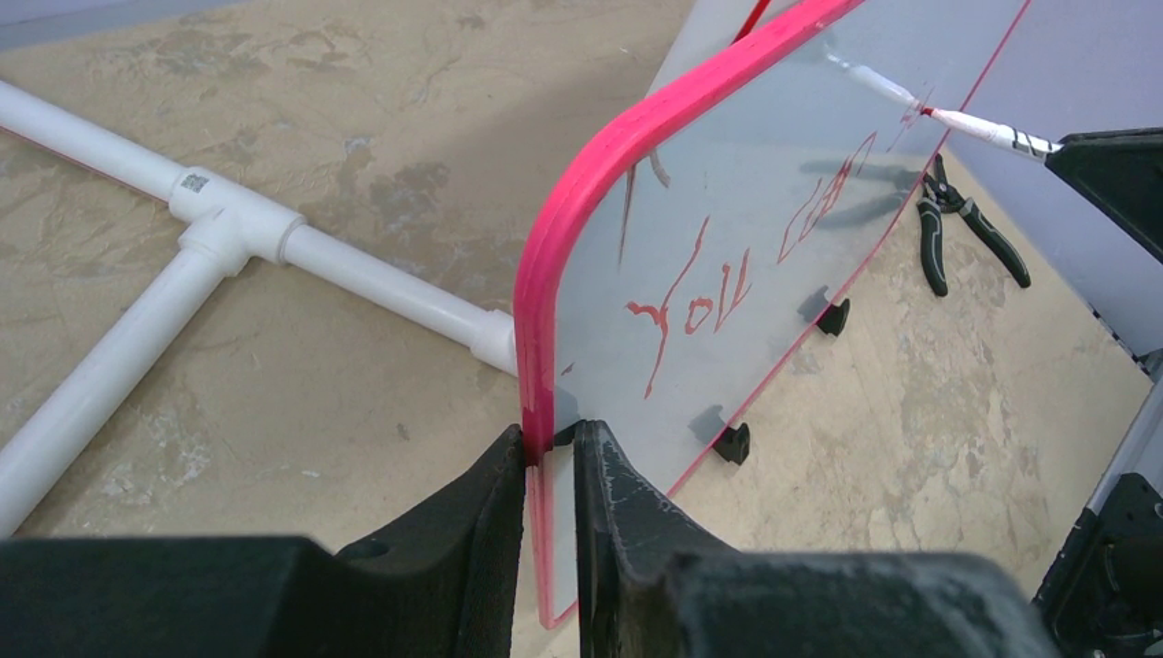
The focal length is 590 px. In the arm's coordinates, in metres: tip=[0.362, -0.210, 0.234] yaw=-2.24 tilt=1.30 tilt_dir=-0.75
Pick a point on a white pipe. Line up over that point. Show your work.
White pipe: at (37, 455)
Going straight down, the gripper lands at: (558, 430)
Gap right in the picture ≈ -0.200 m
Gap up in the picture ≈ 0.023 m, ignoring height (the point only appears below the landing spot because of the viewpoint)
Picture right, in the arm's axes = (cos(yaw), sin(yaw)) = (cos(-2.24), sin(-2.24)) = (-0.620, -0.784)
Picture up, in the arm's axes = (-sin(yaw), cos(yaw)) = (0.784, -0.620)
Move = gap right × picture right + gap up × picture up = -0.200 × (-0.620, -0.784) + 0.023 × (0.784, -0.620) = (0.142, 0.143) m
New position = tip + move = (0.362, -0.210) + (0.142, 0.143) = (0.504, -0.067) m
Distance to move = √(0.142² + 0.143²) = 0.202 m
Already lined up (within 0.02 m)? 0.202 ≥ 0.02, so no
